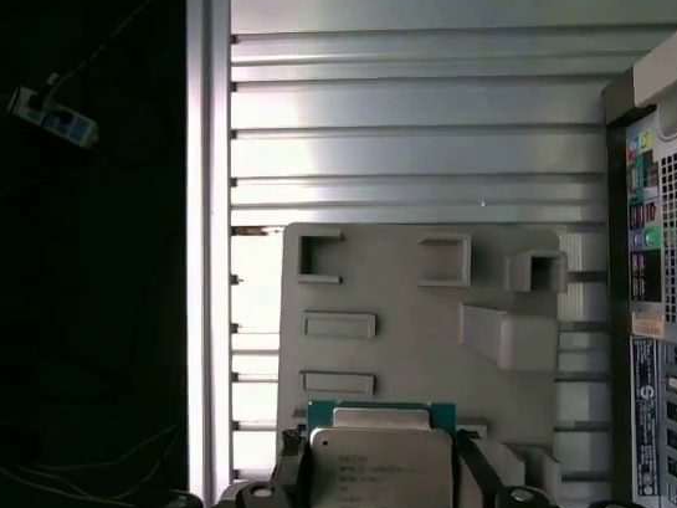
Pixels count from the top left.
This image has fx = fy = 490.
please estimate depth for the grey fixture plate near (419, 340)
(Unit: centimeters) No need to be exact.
38
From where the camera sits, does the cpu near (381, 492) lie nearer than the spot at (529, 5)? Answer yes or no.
Yes.
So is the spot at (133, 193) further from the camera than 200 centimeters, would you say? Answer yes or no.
No.
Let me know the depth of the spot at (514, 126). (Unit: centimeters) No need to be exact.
40
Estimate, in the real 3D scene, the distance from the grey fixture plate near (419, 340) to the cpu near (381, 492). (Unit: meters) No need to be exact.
0.25
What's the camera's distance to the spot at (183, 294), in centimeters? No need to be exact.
122
